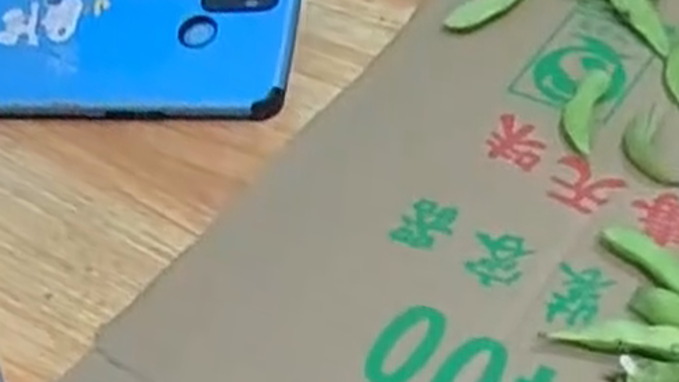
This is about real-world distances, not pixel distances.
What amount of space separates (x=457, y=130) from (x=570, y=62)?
0.186 ft

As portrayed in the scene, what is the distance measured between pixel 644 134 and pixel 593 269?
0.193ft

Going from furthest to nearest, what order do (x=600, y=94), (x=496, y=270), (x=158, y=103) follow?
(x=158, y=103) > (x=600, y=94) > (x=496, y=270)

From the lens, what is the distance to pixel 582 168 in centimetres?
38.1

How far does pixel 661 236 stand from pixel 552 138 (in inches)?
2.34

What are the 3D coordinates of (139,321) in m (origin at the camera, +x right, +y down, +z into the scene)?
(-0.071, 0.046, 0.369)

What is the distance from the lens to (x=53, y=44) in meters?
0.46

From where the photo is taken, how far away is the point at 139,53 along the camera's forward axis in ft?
1.50

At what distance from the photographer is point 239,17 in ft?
1.49

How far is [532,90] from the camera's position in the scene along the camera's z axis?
41.2 centimetres

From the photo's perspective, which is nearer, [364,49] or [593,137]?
[593,137]

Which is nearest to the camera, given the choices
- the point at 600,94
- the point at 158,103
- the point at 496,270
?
the point at 496,270

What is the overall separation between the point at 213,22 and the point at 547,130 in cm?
15.5

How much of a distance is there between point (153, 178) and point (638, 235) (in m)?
0.19

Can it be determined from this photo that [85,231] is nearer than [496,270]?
No

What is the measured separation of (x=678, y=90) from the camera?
0.40m

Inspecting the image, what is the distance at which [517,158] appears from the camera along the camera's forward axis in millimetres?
389

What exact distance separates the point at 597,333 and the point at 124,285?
0.566 feet

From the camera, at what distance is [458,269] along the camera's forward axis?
36.1 cm

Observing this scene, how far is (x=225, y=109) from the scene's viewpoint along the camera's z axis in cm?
43.7

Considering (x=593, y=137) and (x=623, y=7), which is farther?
(x=623, y=7)

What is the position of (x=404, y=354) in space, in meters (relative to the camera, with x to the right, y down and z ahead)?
(0.021, 0.054, 0.342)

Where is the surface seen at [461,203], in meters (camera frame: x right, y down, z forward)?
(0.045, 0.005, 0.379)
